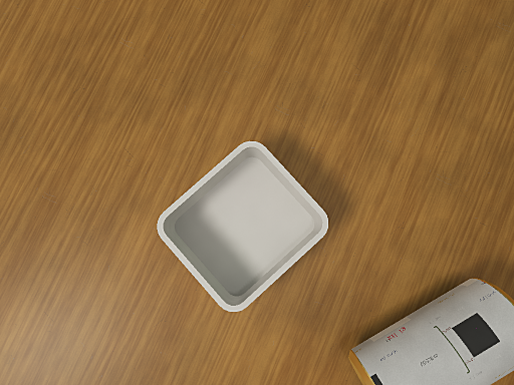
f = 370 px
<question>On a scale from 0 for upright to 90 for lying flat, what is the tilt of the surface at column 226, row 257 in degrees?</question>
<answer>90 deg</answer>
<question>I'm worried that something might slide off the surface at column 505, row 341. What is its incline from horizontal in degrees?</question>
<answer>1 deg</answer>
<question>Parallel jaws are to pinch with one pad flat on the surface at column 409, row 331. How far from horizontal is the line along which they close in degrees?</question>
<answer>22 deg</answer>
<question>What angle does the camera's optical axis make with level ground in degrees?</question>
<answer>84 deg</answer>
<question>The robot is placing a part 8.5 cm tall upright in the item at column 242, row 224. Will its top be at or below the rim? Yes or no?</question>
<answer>no</answer>
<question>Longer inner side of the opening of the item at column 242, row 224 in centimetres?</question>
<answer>9.7 cm</answer>
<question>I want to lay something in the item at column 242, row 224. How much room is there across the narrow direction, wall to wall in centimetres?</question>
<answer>8.6 cm</answer>
